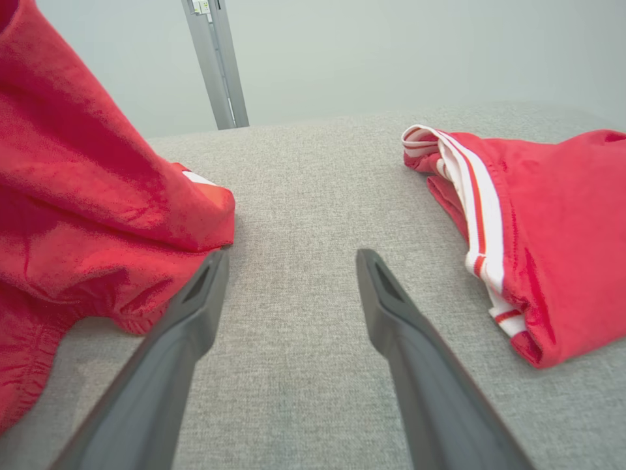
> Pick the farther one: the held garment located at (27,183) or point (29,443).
Measured from the camera, the farther of the held garment located at (27,183) and point (29,443) is point (29,443).
